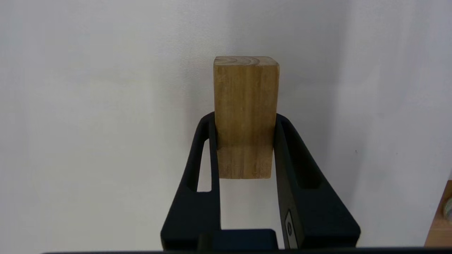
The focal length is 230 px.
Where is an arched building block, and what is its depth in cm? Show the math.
Location: (245, 106)
Opposite edges: (214, 117), (275, 117)
Span in the image = 275 − 214 = 61 px
Physical span ≈ 2.9 cm
Distance = focal length × physical span / span in the image = 230 × 2.9 / 61 = 10.9 cm
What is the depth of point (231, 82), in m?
0.100
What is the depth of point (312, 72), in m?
0.125
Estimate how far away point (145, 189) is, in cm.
15.6
